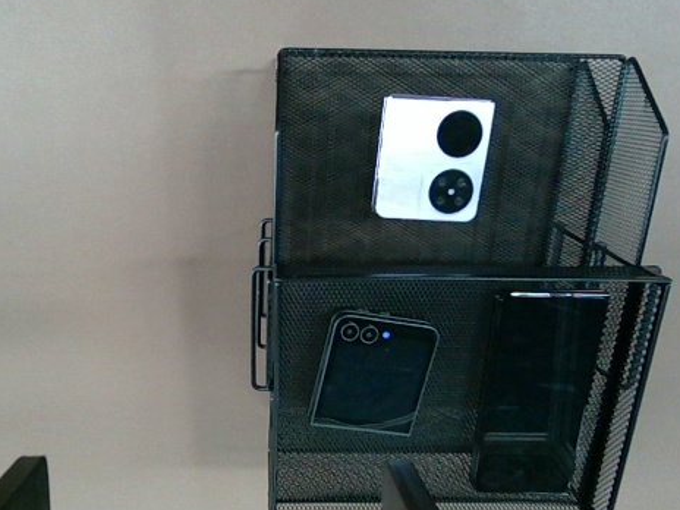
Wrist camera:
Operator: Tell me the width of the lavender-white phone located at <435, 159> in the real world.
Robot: Around 7.4 cm, I'd say.
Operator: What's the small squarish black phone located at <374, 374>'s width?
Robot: My estimate is 7.2 cm.
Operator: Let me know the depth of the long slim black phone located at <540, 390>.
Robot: About 39.1 cm from the camera.
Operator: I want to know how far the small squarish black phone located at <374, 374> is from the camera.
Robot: The small squarish black phone located at <374, 374> sits about 37.8 cm away.
